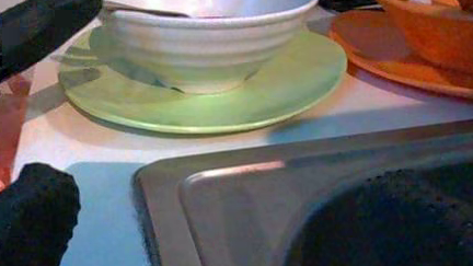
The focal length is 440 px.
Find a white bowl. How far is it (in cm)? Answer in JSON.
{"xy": [198, 54], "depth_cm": 26.6}
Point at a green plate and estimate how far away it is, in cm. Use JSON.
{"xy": [118, 92], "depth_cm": 31.0}
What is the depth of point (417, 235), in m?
0.08
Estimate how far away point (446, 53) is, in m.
0.33
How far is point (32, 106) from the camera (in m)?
0.32
